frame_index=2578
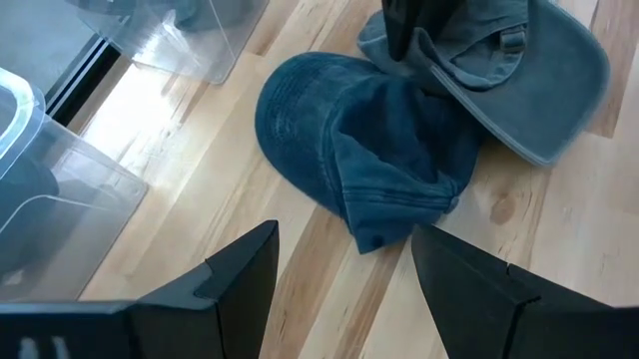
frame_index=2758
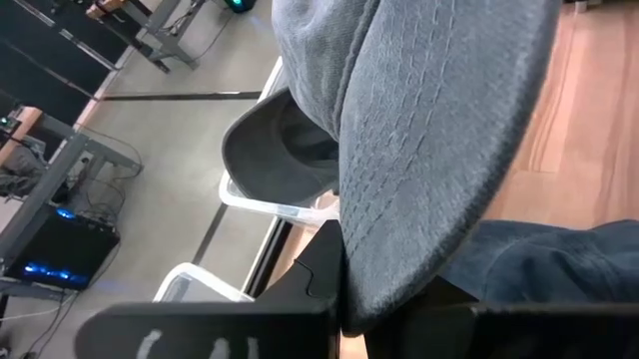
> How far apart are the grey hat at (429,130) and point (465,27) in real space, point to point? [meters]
approx 0.018 meters
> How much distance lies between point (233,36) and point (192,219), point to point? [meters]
roughly 1.950 meters
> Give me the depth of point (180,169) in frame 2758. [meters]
Maybe 2.489 meters.
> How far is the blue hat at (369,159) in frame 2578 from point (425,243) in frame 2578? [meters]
I'd say 0.175 meters.
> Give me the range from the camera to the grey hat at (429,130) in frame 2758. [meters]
Estimated at 0.061 meters.
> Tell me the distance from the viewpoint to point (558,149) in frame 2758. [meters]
Point (558,149) in frame 2758 sits about 0.358 meters away.
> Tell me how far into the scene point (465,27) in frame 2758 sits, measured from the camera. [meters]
It's 0.055 meters away.
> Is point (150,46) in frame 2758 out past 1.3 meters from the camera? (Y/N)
Y
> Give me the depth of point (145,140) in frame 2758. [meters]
Close to 3.044 meters.
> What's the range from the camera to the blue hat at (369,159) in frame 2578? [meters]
It's about 0.266 meters away.
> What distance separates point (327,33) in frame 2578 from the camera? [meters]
It's 0.380 meters away.
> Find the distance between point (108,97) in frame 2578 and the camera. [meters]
The depth is 0.392 meters.
